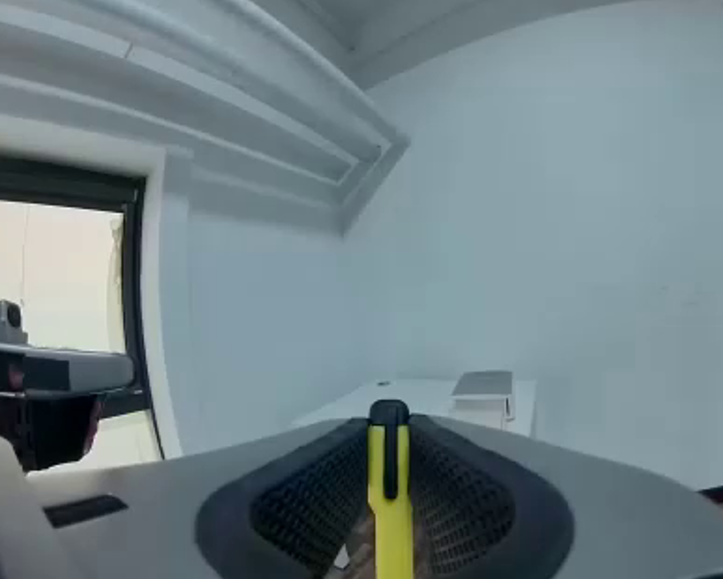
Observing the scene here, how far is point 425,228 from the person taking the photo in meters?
1.361

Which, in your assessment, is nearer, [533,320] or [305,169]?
[533,320]

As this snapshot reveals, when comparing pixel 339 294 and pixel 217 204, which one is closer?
pixel 217 204

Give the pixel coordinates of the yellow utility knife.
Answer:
(387, 542)

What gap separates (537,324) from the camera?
1060 millimetres

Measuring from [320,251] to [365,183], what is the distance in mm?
470

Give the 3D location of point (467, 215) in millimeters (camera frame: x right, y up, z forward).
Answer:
(493, 346, 1227)

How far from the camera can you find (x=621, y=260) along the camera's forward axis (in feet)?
2.762

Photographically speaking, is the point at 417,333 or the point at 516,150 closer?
the point at 516,150

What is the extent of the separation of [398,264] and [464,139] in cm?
71.7

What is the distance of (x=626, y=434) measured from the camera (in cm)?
81.1

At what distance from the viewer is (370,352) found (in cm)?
158.3

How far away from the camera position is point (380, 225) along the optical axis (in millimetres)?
1519

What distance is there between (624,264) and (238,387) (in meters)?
1.633

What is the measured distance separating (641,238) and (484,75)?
1069mm

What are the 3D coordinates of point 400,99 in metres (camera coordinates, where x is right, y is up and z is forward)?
(0.202, 1.084, 1.411)

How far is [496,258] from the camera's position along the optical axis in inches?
45.68

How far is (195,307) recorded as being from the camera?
101.0cm
